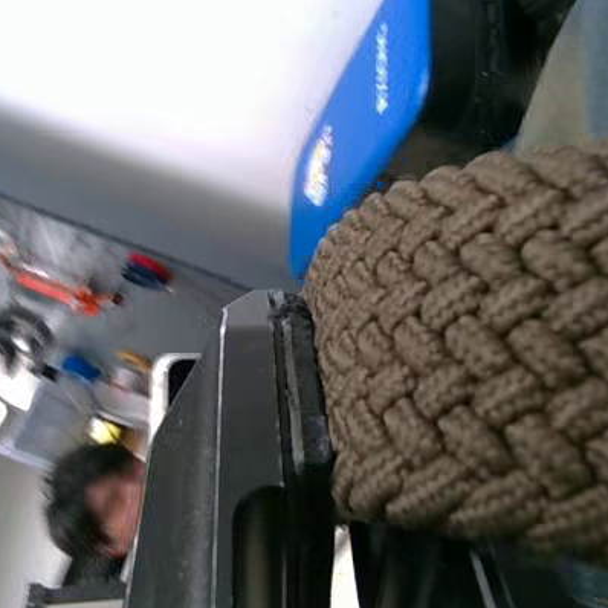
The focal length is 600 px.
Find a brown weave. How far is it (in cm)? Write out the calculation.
Position in the image: (543, 323)
Endpoints: (536, 153), (536, 549)
Apparent size = 549 - 153 = 396 px
Real size: about 3.9 cm
Depth = focal length * real size / apparent size = 600 * 3.9 / 396 = 5.9 cm
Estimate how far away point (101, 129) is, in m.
0.909
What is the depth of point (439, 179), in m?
0.066
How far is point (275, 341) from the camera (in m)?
0.072
